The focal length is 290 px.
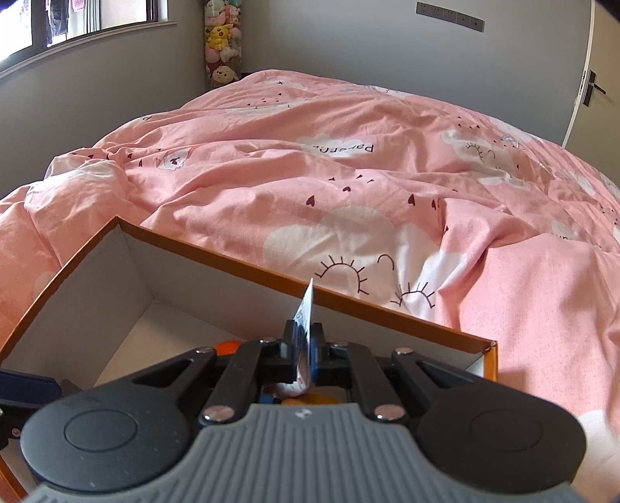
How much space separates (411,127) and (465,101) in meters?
1.391

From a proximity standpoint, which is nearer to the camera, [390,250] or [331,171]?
[390,250]

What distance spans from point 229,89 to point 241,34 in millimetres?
1359

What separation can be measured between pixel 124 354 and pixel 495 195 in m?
0.641

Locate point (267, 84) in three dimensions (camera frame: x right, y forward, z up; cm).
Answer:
(-13.3, 89.6, 62.9)

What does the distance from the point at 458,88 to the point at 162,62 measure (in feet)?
6.165

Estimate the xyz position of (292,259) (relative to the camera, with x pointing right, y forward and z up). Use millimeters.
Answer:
(-14, 309, 1)

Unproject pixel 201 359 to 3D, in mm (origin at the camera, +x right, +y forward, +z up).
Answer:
(-33, 84, -31)

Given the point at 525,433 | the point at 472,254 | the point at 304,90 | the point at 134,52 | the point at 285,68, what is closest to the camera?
the point at 525,433

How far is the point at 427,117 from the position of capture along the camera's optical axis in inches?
22.96

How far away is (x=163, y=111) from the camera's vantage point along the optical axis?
1.550 m

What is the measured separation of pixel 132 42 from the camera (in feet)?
3.512

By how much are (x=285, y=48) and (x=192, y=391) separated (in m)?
2.188

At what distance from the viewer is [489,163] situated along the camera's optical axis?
54.0 cm

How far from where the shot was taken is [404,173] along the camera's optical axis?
1.505 ft

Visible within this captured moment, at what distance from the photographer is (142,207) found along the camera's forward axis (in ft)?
1.227

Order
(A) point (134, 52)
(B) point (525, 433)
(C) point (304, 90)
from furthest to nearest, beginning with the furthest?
(A) point (134, 52)
(C) point (304, 90)
(B) point (525, 433)

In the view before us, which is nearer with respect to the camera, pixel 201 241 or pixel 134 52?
pixel 201 241

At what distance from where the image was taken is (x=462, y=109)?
86.6 cm

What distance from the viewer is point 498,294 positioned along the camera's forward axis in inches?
8.47

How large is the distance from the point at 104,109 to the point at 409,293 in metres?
1.685

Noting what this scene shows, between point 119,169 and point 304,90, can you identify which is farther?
point 304,90

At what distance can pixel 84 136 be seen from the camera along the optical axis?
3.537 ft
